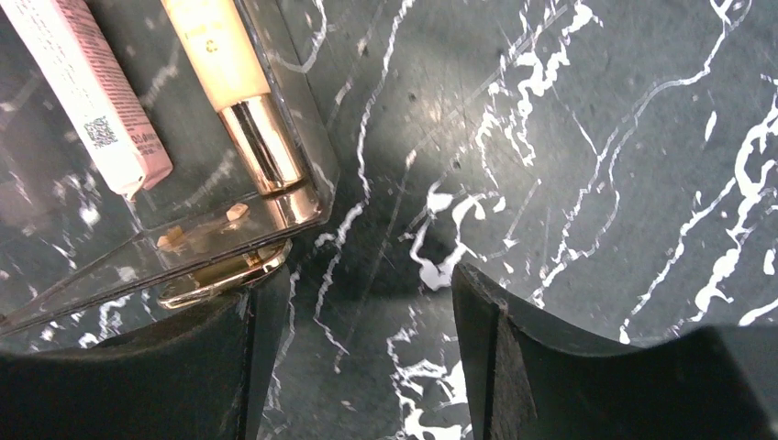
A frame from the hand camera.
(1) For someone opposite the camera, to bring the gold-capped cream tube at (238, 92) closer to the slim pale-pink stick at (92, 92), should I say move it to your right or left?
a) left b) right
Solution: b) right
(2) Suppose the image is mirrored across its vertical midline. Is the slim pale-pink stick at (92, 92) then right or left of centre?
a) left b) right
Solution: b) right
(3) Does the gold-capped cream tube at (238, 92) fall inside the right half of the frame?
a) no b) yes
Solution: a) no
